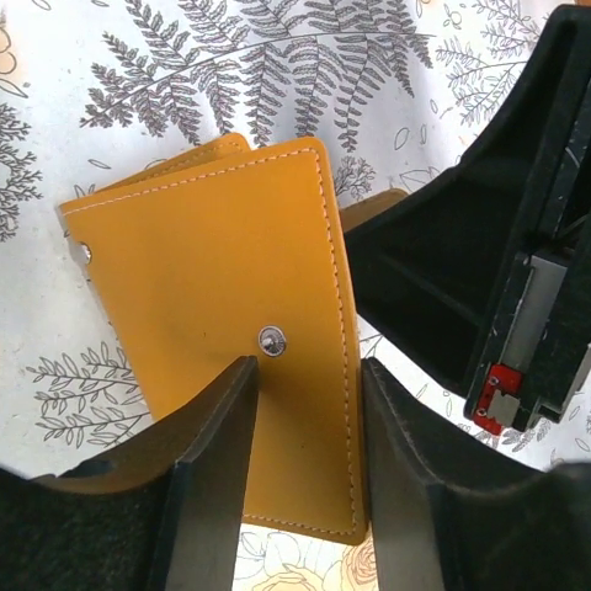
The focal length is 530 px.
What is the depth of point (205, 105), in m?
0.19
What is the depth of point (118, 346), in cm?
17.5
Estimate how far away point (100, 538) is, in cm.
4.9
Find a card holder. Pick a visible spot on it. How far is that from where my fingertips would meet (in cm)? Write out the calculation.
Where the fingertips would meet: pixel (308, 368), depth ≈ 14.9 cm
Card holder: pixel (211, 234), depth ≈ 13.6 cm
Ahead = object depth − fingertip depth = 13.6 − 14.9 = -1.3 cm
Right of the fingertips ≈ -2.5 cm
Down from the fingertips ≈ -3.6 cm
Total distance = √(ahead² + right² + down²) = √((-1.3)² + (-2.5)² + (-3.6)²) = 4.6 cm
